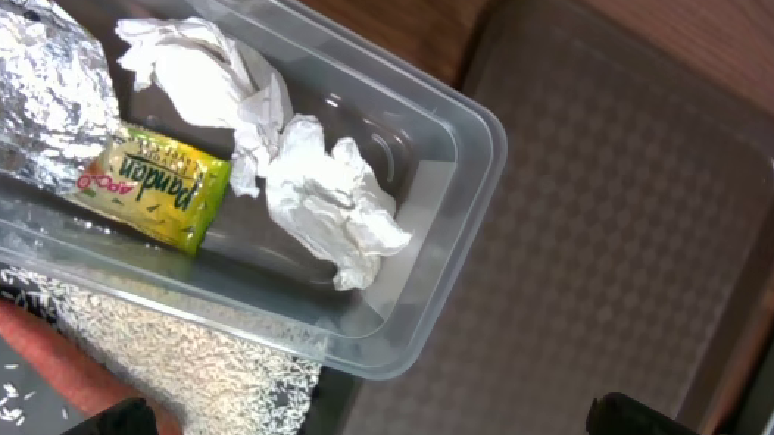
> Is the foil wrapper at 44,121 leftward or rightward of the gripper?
left
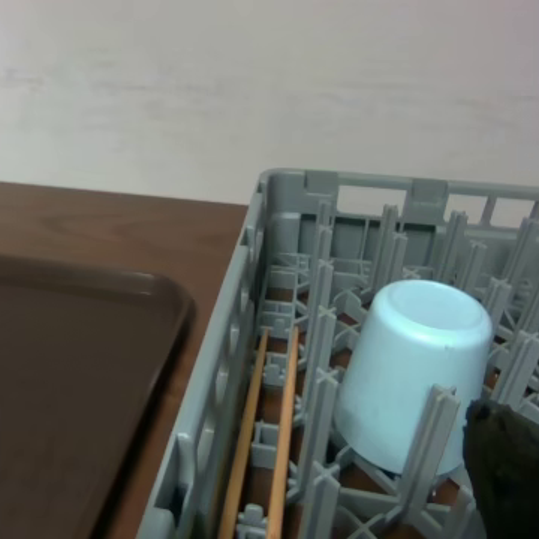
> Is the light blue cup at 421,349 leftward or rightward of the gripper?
right
